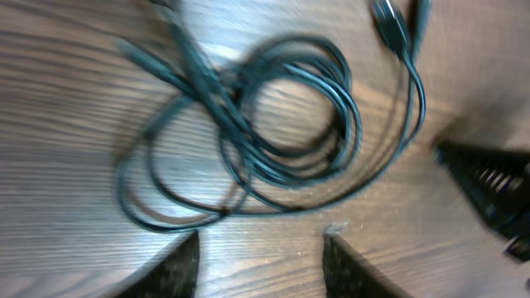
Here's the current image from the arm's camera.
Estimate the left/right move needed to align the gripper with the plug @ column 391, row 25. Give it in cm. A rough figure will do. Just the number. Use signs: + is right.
9
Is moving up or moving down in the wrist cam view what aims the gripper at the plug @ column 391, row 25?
up
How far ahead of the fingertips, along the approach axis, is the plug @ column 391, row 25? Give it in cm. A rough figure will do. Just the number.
14
